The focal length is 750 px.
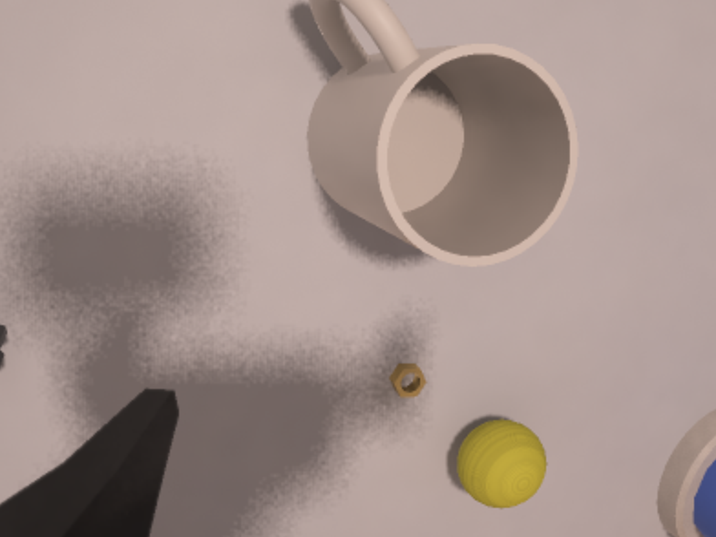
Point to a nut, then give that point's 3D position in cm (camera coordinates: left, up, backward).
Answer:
(413,384), at (-2.4, -5.0, -31.7)

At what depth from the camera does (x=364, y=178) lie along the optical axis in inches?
8.69

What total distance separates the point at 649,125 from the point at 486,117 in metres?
0.10

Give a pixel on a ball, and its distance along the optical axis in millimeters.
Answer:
[501,463], 302 millimeters

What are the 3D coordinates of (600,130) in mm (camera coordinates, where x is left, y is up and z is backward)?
(-107, 62, -320)

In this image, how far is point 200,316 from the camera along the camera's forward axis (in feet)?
0.93

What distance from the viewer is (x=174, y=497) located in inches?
11.73

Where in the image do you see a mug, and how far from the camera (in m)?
[446, 139], 0.294 m

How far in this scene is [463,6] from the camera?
0.29 m

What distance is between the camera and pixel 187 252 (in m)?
0.28

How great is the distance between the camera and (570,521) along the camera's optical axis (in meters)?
0.37

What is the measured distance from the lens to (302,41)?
272 millimetres

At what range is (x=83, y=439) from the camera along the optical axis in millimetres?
280

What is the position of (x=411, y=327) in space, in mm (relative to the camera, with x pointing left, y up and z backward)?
(-23, -25, -313)
